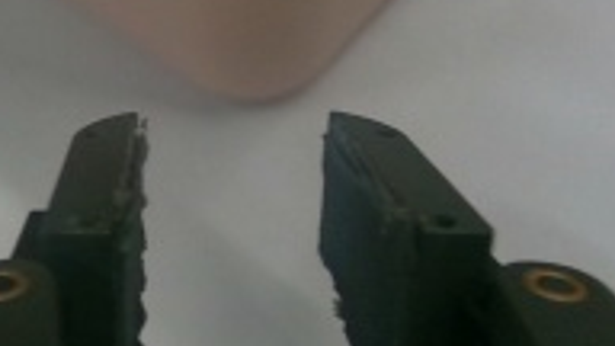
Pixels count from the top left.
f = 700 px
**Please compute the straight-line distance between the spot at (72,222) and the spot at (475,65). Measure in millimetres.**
122 millimetres.

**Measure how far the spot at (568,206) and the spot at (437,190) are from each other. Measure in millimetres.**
79 millimetres.

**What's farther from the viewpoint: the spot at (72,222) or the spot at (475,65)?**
The spot at (475,65).

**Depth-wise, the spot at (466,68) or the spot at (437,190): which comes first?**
The spot at (437,190).

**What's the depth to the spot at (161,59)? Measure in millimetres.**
163 millimetres.

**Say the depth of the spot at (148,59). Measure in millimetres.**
171 millimetres.

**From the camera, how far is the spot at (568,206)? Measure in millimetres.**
154 millimetres.

